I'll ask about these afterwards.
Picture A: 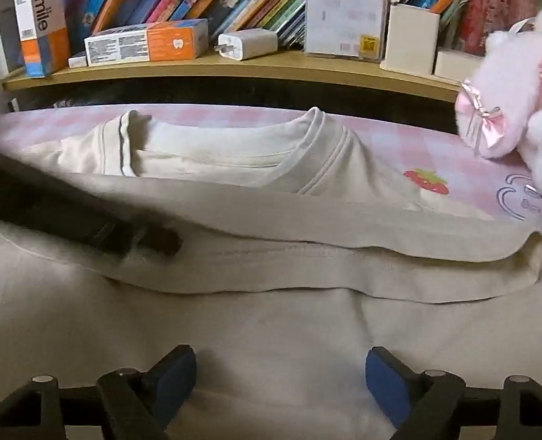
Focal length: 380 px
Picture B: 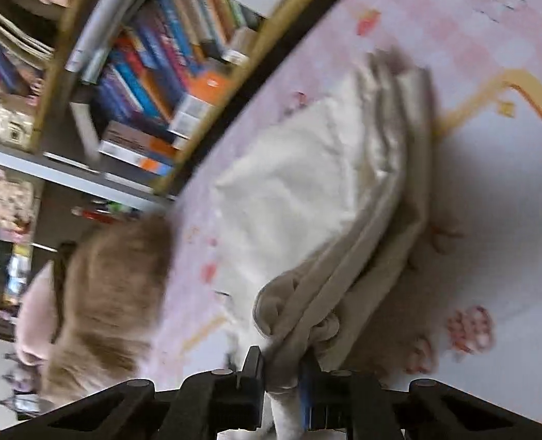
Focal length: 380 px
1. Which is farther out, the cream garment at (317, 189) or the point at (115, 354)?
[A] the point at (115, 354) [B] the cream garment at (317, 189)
A
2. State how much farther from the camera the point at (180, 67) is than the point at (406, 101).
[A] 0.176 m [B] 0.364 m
B
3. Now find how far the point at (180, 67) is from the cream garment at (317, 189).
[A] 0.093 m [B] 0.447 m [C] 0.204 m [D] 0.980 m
B
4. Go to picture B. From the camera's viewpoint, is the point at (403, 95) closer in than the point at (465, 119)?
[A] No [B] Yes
A
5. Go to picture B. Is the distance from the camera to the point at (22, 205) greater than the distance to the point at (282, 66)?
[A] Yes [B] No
A
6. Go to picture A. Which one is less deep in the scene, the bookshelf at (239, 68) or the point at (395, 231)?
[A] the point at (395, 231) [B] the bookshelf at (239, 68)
A
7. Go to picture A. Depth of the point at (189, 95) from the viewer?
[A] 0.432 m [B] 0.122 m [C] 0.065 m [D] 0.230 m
A
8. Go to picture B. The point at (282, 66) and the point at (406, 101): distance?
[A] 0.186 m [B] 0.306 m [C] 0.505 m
B
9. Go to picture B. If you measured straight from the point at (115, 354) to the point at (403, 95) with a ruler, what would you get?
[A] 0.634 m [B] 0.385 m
A
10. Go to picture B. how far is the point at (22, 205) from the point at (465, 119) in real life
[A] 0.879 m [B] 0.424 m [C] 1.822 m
A
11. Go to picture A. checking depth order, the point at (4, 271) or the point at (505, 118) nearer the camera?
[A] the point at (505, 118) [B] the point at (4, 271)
B
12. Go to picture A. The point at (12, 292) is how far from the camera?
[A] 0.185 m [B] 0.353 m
A
